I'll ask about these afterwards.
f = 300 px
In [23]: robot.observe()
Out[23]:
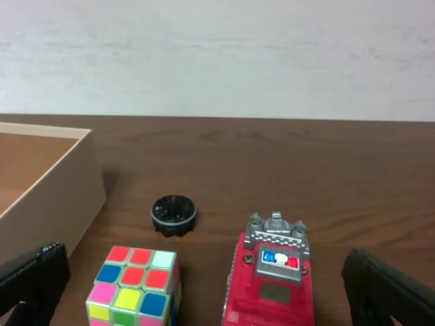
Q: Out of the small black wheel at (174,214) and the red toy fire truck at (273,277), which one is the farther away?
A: The small black wheel is farther.
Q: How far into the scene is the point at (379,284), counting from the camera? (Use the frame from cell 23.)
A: Maybe 8 cm.
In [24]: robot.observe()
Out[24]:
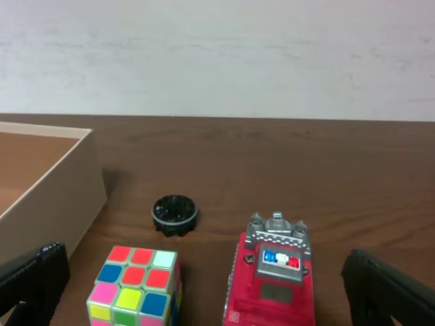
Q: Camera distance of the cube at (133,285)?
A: The depth is 21 cm.
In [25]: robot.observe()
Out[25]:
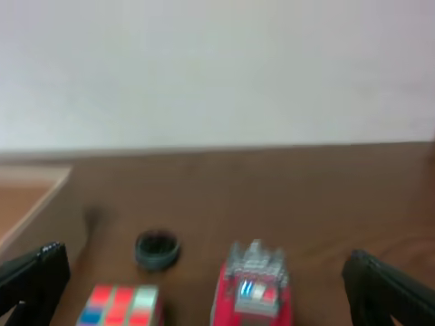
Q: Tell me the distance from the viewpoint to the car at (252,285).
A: Approximately 22 cm.
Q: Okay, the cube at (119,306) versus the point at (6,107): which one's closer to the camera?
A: Going with the cube at (119,306).
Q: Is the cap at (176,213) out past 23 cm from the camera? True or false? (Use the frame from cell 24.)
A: true
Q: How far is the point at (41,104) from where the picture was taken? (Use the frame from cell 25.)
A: Depth: 56 cm.
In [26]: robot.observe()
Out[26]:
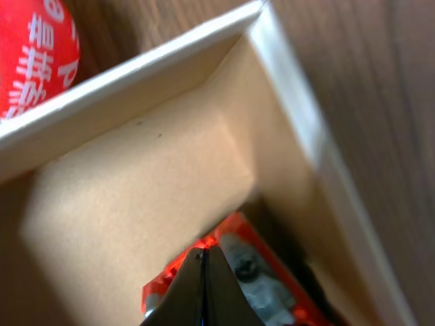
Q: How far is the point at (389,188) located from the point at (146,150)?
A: I'd say 16 cm.
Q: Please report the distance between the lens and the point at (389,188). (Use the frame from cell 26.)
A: It's about 19 cm away.
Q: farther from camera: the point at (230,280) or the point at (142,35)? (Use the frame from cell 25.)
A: The point at (142,35) is farther.
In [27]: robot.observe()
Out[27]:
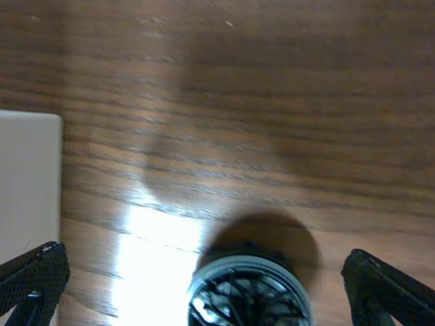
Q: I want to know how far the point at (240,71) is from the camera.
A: The camera is 12 cm from the point at (240,71).
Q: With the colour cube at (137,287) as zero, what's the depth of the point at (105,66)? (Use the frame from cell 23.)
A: The point at (105,66) is farther by 35 cm.
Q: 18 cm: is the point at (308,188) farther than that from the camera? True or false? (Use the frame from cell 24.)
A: true
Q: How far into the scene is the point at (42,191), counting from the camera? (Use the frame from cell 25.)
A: Depth: 34 cm.
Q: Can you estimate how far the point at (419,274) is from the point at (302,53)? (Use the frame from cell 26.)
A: I get 17 cm.
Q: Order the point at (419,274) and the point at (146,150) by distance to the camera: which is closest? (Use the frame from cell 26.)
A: The point at (146,150) is in front.
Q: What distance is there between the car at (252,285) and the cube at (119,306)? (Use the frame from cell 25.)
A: Around 10 cm, point to point.
